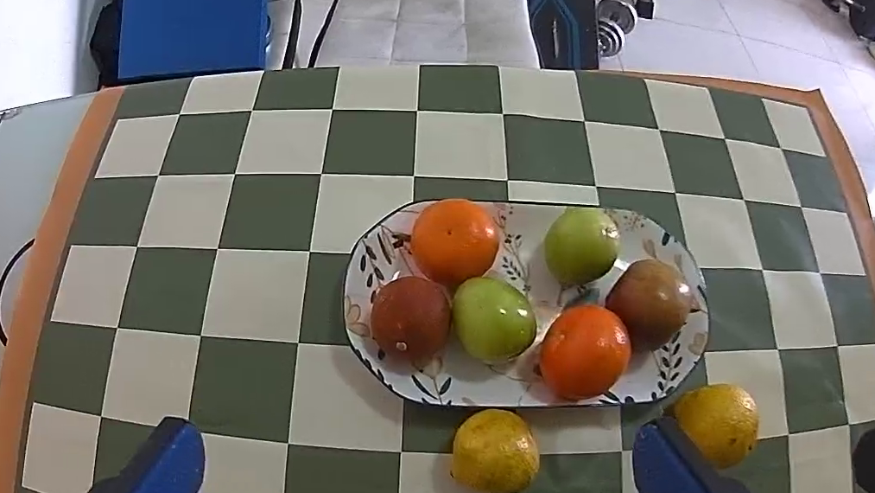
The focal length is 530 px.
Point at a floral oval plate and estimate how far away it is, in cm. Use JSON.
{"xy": [451, 380], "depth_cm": 35.5}
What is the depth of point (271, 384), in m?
0.37
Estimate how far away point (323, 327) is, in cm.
38.5
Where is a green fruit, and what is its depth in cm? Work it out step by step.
Pixel: (494, 321)
Edge pixels: (494, 278), (494, 361)
Span in the image = 361 - 278 = 83 px
True span ~ 5.3 cm
Distance = focal length * true span / span in the image = 530 * 5.3 / 83 = 33.8 cm
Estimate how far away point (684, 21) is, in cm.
163.3
